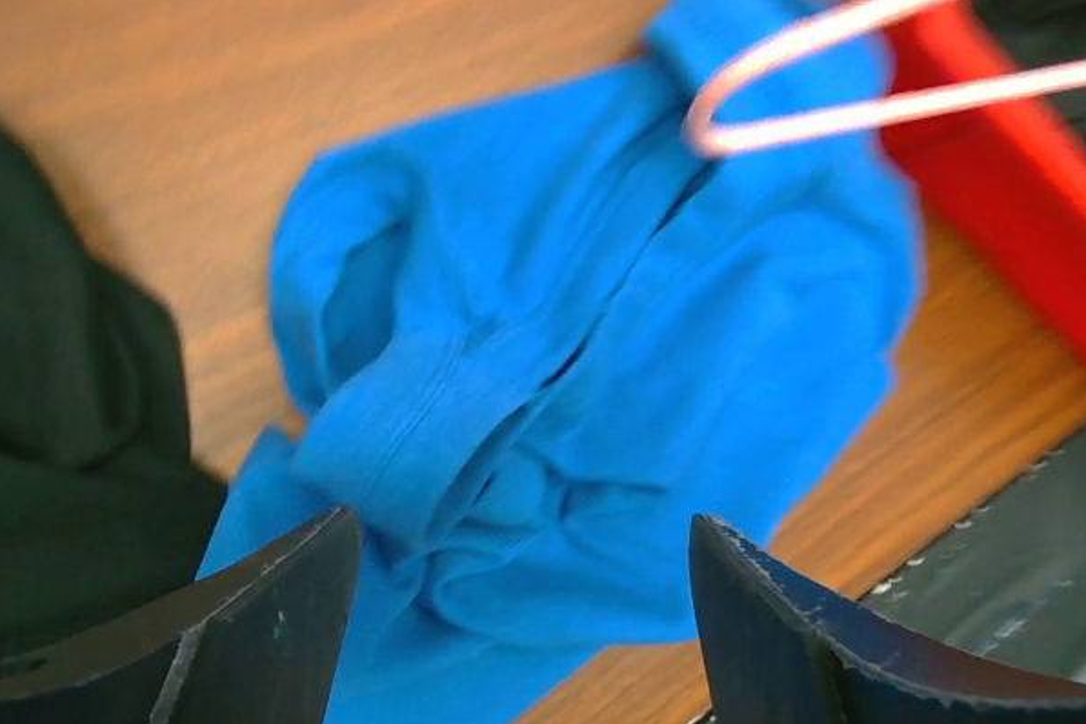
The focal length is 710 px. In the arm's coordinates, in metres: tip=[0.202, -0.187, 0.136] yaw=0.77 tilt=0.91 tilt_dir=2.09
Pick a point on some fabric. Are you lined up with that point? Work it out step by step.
Fabric: at (586, 335)
Where the gripper would land if lowered vertically: (467, 502)
Gap right in the picture: about 0.045 m
Gap up in the picture: about 0.052 m
Picture right, in the arm's axes = (cos(yaw), sin(yaw)) = (cos(0.77), sin(0.77)) = (0.718, 0.696)
Picture up, in the arm's axes = (-sin(yaw), cos(yaw)) = (-0.696, 0.718)
Move = gap right * picture right + gap up * picture up = 0.045 * (0.718, 0.696) + 0.052 * (-0.696, 0.718) = (-0.004, 0.069) m
New position = tip + move = (0.202, -0.187) + (-0.004, 0.069) = (0.198, -0.118) m
Distance to move = sqrt((-0.004)^2 + 0.069^2) = 0.069 m
Lined up (within 0.02 m)? 0.069 >= 0.02, so no
